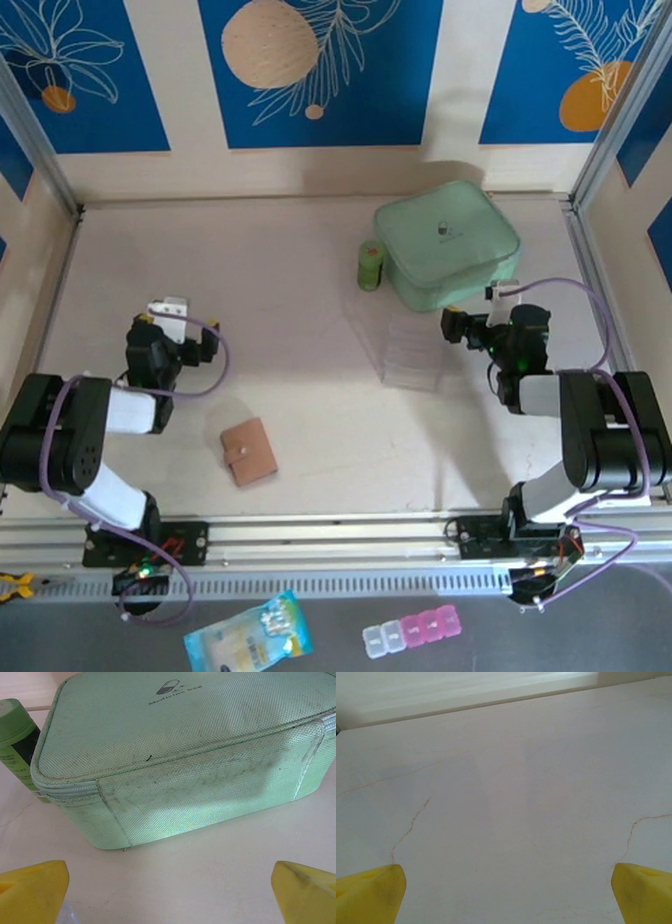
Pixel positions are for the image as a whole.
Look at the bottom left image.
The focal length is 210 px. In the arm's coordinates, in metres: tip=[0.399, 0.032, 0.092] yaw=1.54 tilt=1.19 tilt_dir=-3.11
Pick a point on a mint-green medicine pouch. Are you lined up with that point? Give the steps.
Mint-green medicine pouch: pixel (183, 750)
Spot straight below the gripper: (184, 912)
Offset right in the picture ≈ 0.010 m
Offset up in the picture ≈ 0.078 m
Picture right, in the arm's axes = (cos(yaw), sin(yaw)) = (cos(1.54), sin(1.54)) = (0.031, 1.000)
Picture up, in the arm's axes = (-sin(yaw), cos(yaw)) = (-1.000, 0.031)
Move = offset right × picture right + offset up × picture up = 0.010 × (0.031, 1.000) + 0.078 × (-1.000, 0.031) = (-0.078, 0.012) m
New position = tip + move = (0.399, 0.032) + (-0.078, 0.012) = (0.321, 0.044) m
Length of the move = √((-0.078)² + 0.012²) = 0.079 m
Lined up (within 0.02 m)? 0.079 ≥ 0.02, so no
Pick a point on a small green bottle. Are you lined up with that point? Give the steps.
Small green bottle: pixel (15, 740)
Spot straight below the gripper: (184, 912)
Offset right in the picture ≈ -0.146 m
Offset up in the picture ≈ 0.129 m
Picture right, in the arm's axes = (cos(yaw), sin(yaw)) = (cos(1.54), sin(1.54)) = (0.031, 1.000)
Picture up, in the arm's axes = (-sin(yaw), cos(yaw)) = (-1.000, 0.031)
Move = offset right × picture right + offset up × picture up = -0.146 × (0.031, 1.000) + 0.129 × (-1.000, 0.031) = (-0.134, -0.142) m
New position = tip + move = (0.399, 0.032) + (-0.134, -0.142) = (0.265, -0.110) m
Length of the move = √((-0.134)² + (-0.142)²) = 0.195 m
Lined up (within 0.02 m)? 0.195 ≥ 0.02, so no
